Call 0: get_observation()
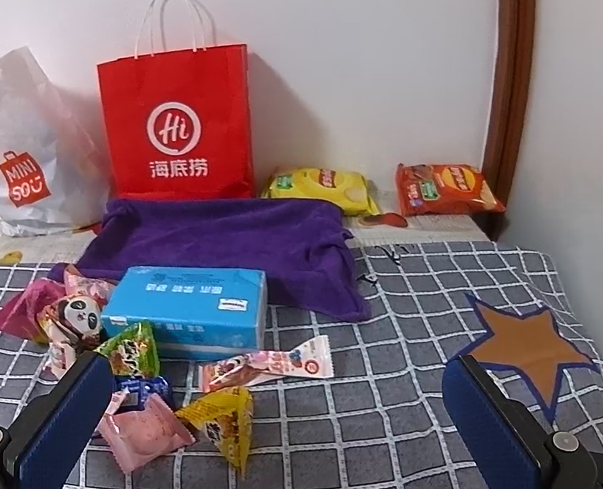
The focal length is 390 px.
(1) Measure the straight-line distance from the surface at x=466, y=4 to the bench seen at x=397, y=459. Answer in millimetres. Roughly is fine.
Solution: about 702 mm
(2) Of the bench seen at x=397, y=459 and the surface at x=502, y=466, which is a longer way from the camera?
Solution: the bench seen at x=397, y=459
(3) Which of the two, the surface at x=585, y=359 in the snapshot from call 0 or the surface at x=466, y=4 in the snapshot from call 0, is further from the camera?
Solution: the surface at x=466, y=4 in the snapshot from call 0
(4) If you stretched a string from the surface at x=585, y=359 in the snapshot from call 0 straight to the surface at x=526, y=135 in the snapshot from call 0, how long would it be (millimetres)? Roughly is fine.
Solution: about 443 mm
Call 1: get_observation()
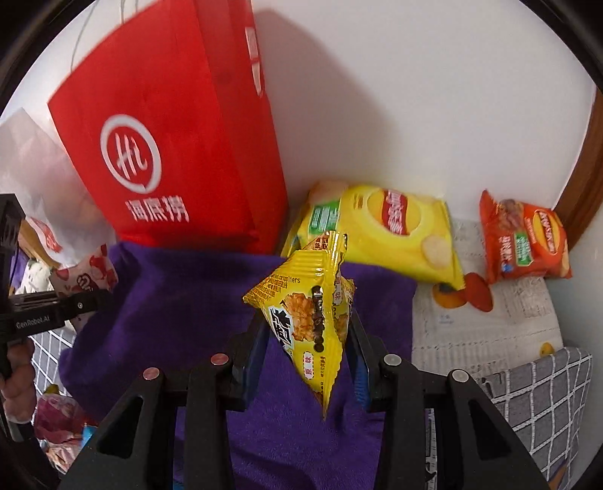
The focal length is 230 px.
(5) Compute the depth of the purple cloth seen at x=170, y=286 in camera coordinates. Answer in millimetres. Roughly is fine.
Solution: about 229 mm
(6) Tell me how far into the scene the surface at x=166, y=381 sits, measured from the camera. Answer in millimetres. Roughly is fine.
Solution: about 62 mm
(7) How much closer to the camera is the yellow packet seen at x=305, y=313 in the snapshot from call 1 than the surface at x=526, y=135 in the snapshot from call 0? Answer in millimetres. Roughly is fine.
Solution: 537 mm
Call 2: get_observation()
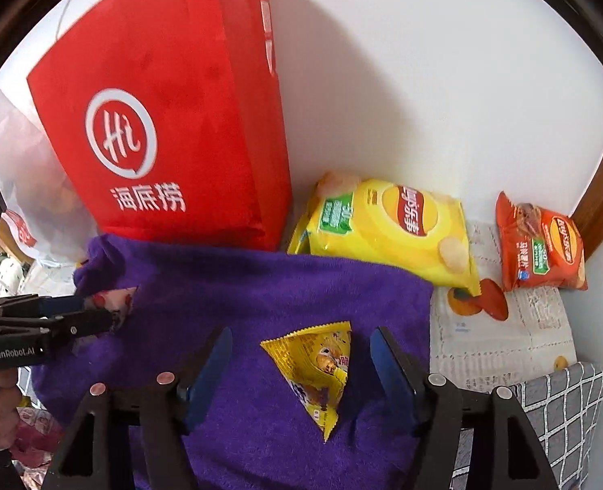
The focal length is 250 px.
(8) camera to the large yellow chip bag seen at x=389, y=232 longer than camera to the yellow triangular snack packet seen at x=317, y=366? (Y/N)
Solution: Y
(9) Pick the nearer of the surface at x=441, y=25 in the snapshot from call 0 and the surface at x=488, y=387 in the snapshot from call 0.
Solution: the surface at x=488, y=387 in the snapshot from call 0
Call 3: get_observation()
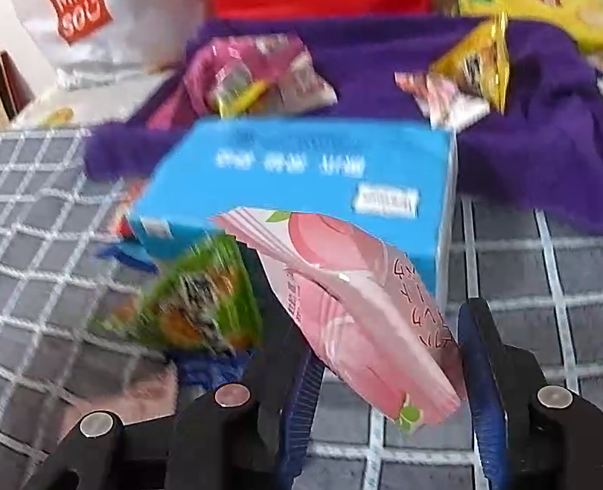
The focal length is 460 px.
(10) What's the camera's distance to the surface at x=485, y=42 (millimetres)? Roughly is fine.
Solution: about 290 mm
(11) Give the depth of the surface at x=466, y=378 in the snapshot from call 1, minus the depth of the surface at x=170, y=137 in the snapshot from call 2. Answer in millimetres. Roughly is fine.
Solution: -85 mm
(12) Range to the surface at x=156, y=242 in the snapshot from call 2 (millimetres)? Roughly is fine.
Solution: about 232 mm
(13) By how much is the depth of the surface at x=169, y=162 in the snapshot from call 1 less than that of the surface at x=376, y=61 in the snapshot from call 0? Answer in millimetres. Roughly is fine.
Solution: 464 mm
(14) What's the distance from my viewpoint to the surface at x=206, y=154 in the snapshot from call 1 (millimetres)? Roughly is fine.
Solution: about 143 mm
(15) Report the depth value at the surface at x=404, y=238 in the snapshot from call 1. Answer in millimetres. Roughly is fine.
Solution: about 213 mm
